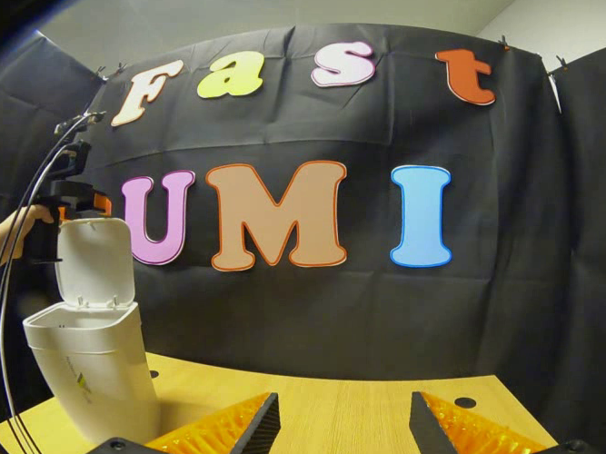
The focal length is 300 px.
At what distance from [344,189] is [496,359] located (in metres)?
0.678

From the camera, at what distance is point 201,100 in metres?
0.836

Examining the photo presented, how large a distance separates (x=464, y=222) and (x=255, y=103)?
2.247 ft

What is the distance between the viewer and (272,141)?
777 millimetres

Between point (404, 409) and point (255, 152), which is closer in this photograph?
point (404, 409)

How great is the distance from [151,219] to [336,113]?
61.4 cm

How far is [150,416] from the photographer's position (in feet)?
1.276

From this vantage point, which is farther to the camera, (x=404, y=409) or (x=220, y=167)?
(x=220, y=167)

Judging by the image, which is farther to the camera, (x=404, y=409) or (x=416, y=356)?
(x=416, y=356)

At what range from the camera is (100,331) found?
327 mm

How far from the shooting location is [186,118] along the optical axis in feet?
2.735

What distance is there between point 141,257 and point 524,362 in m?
1.208

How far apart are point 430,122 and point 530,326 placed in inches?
27.93

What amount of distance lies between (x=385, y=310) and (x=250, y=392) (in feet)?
1.362

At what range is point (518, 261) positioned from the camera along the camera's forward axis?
650 millimetres

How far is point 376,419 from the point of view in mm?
490

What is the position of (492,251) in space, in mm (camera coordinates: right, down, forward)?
(487, 48, 664)

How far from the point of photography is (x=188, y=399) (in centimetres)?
55.5

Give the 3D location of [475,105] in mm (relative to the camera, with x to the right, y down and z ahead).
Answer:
(475, -442, 718)

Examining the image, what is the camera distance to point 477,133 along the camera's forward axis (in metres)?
0.708

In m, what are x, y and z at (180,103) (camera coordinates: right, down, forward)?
(-0.404, -0.476, 0.847)
